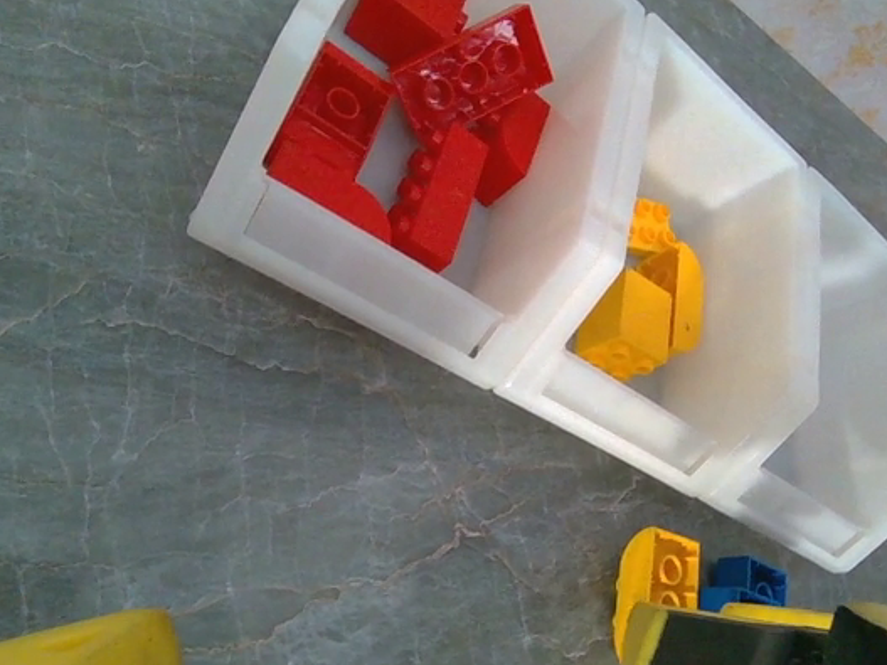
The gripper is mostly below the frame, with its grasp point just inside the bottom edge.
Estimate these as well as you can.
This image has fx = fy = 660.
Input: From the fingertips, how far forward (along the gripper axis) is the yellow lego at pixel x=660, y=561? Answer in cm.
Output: 16.6 centimetres
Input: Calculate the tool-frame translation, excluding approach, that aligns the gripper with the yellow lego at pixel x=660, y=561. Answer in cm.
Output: right: 7.3 centimetres; down: 12.4 centimetres
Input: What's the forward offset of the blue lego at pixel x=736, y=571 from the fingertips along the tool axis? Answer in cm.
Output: 19.2 centimetres
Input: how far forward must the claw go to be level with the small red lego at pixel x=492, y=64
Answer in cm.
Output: 23.6 centimetres
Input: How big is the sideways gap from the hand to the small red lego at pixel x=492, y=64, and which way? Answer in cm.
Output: left: 0.4 centimetres
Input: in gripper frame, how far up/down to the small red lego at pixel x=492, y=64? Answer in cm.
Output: up: 7.6 centimetres
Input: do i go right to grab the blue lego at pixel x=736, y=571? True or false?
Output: true
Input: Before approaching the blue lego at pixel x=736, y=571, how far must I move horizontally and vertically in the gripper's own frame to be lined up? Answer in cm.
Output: right: 11.9 centimetres; down: 15.1 centimetres
